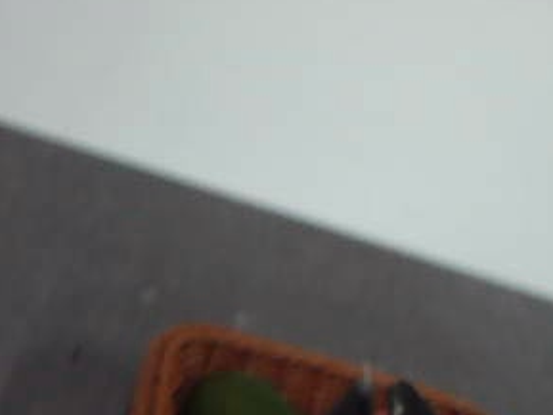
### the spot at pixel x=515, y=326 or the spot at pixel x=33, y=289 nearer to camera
The spot at pixel x=33, y=289 is closer to the camera.

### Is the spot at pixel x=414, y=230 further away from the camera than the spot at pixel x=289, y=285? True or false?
true

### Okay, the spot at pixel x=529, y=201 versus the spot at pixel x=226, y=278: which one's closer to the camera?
the spot at pixel x=226, y=278

